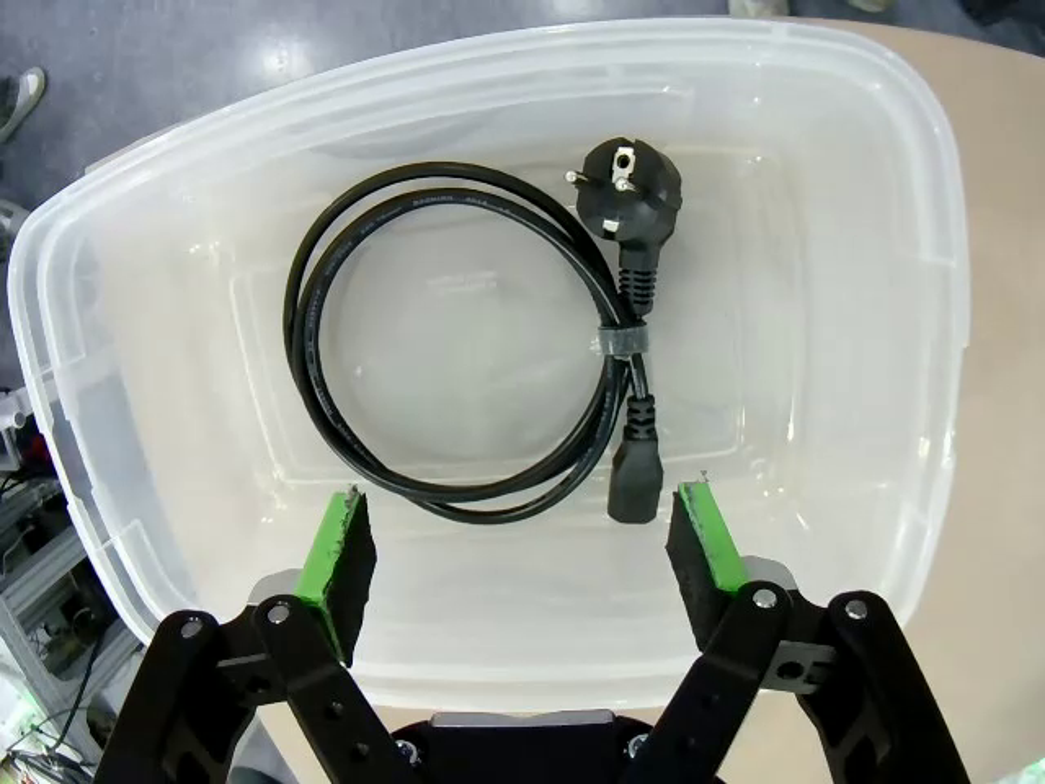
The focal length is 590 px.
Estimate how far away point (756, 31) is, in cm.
12.0
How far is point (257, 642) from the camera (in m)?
0.095
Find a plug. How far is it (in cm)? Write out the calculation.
Pixel: (637, 474)
Endpoints: (614, 457), (660, 461)
Span in pixels = √((660 − 614)² + (461 − 457)²) = 46 px
Physical span ≈ 2.0 cm
Distance = focal length × physical span / span in pixels = 590 × 2.0 / 46 = 25.7 cm
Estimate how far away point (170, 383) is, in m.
0.264
